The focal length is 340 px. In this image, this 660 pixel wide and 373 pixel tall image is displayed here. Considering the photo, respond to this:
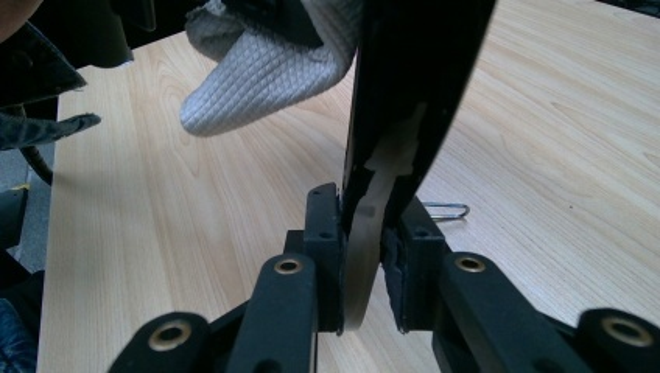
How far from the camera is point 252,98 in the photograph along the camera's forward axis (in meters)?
0.12

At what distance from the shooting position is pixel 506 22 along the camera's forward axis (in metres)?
0.38

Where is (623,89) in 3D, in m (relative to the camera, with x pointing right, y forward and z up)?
(0.248, 0.283, 0.082)

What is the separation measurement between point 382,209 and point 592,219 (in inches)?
8.13

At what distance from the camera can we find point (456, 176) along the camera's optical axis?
0.25m

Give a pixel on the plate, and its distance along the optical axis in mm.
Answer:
[417, 53], 49 mm

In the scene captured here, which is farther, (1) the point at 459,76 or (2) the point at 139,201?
(2) the point at 139,201

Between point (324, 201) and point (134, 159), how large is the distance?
0.961ft

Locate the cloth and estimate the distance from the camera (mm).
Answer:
(260, 76), 117 mm

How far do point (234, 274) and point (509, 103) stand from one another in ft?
0.87

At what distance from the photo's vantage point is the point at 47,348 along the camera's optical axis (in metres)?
0.21

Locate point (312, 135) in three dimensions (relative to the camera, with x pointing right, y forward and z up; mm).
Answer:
(-15, 303, 45)

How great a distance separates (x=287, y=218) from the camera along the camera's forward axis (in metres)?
0.25

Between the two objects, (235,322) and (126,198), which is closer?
(235,322)

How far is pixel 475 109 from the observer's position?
0.964 feet

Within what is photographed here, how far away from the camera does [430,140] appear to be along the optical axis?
2.40 inches

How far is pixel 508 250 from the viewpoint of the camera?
0.678ft

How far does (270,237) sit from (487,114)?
20.8 centimetres

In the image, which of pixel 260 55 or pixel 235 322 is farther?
pixel 260 55
